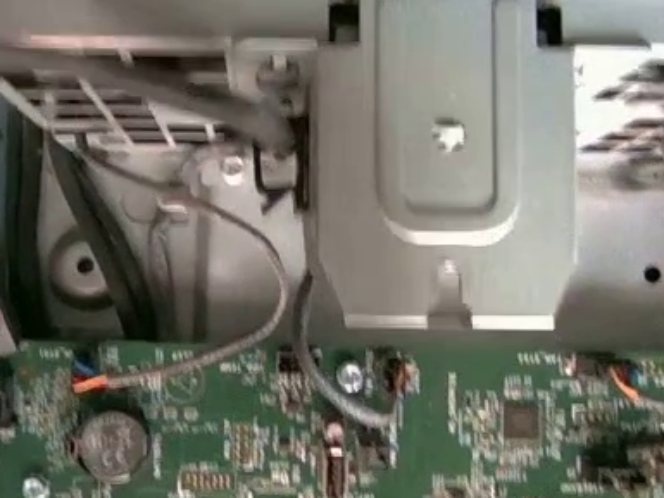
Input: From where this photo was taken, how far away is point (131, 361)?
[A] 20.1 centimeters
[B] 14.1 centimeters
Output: [A]
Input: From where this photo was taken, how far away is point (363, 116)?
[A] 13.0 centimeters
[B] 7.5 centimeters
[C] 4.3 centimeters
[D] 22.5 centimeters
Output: [A]
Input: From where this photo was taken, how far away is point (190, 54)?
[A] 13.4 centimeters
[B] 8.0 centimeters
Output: [A]
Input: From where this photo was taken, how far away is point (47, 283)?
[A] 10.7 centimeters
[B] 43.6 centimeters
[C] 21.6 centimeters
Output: [C]
